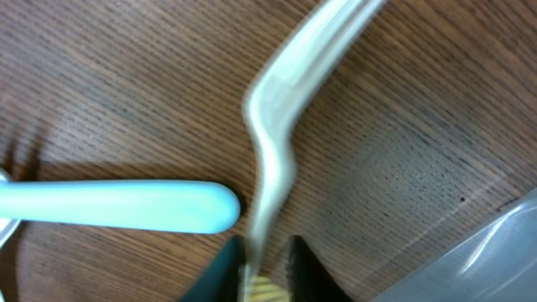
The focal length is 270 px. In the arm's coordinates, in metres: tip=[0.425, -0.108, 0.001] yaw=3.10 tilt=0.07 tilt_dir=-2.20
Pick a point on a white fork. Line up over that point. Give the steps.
White fork: pixel (273, 151)
Going straight down, the gripper lands at: (265, 225)
Gap right in the image ~ 0.003 m
Gap up in the image ~ 0.032 m
Image right, in the arm's axes = (cos(yaw), sin(yaw)) = (cos(3.10), sin(3.10)) = (-0.999, 0.042)
Image up, in the arm's axes = (-sin(yaw), cos(yaw)) = (-0.042, -0.999)
Move = gap right * image right + gap up * image up = 0.003 * (-0.999, 0.042) + 0.032 * (-0.042, -0.999) = (-0.004, -0.032) m
Goal = tip + move = (0.425, -0.108) + (-0.004, -0.032) = (0.421, -0.140) m
Distance to move = sqrt((-0.004)**2 + (-0.032)**2) = 0.032 m
Already lined up (within 0.02 m)? 0.032 >= 0.02, so no
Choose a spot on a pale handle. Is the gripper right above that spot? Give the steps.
Pale handle: pixel (117, 205)
Going straight down, the gripper lands at: (265, 225)
Gap right in the image ~ -0.052 m
Gap up in the image ~ 0.013 m
Image right, in the arm's axes = (cos(yaw), sin(yaw)) = (cos(3.10), sin(3.10)) = (-0.999, 0.042)
Image up, in the arm's axes = (-sin(yaw), cos(yaw)) = (-0.042, -0.999)
Move = gap right * image right + gap up * image up = -0.052 * (-0.999, 0.042) + 0.013 * (-0.042, -0.999) = (0.051, -0.015) m
Goal = tip + move = (0.425, -0.108) + (0.051, -0.015) = (0.476, -0.123) m
Distance to move = sqrt(0.051**2 + (-0.015)**2) = 0.053 m
Lined up (within 0.02 m)? 0.053 >= 0.02, so no
